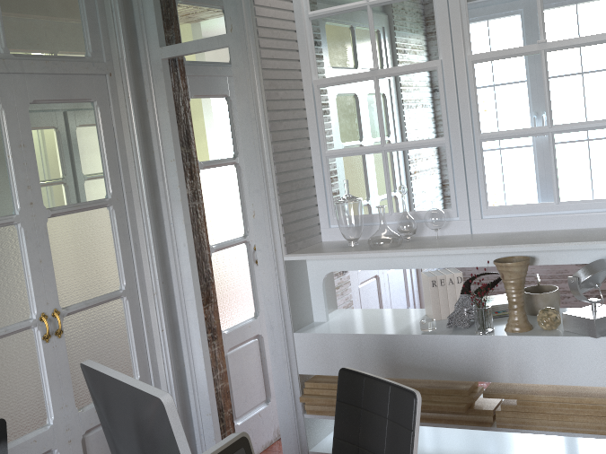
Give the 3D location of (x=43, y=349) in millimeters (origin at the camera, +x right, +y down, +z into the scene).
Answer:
(-1024, 484, 3179)

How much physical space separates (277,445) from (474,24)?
8.44 ft

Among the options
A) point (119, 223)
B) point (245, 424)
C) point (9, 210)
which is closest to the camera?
point (9, 210)

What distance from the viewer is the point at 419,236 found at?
11.5 feet

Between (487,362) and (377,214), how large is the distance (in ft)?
2.83

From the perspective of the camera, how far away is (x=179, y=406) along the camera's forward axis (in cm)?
376

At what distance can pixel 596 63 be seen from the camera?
9.99 ft

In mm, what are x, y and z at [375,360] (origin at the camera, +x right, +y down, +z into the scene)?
(305, 559, 3329)

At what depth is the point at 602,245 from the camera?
280cm

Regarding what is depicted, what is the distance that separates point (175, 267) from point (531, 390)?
1.70 metres

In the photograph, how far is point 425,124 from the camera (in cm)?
343

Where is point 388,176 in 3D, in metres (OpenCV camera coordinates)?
(0.38, -0.23, 3.53)

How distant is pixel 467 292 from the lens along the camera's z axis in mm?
3278

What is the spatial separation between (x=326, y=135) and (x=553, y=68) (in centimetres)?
107

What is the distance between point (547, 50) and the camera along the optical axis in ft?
10.2

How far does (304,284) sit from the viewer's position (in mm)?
3617

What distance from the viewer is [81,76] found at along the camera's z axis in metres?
3.42

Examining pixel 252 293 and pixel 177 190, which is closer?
pixel 177 190

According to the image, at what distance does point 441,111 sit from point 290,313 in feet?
3.59

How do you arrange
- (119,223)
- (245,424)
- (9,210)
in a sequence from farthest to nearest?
(245,424)
(119,223)
(9,210)

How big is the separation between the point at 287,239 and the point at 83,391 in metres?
1.07

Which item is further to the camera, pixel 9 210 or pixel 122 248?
pixel 122 248

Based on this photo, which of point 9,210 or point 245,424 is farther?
point 245,424
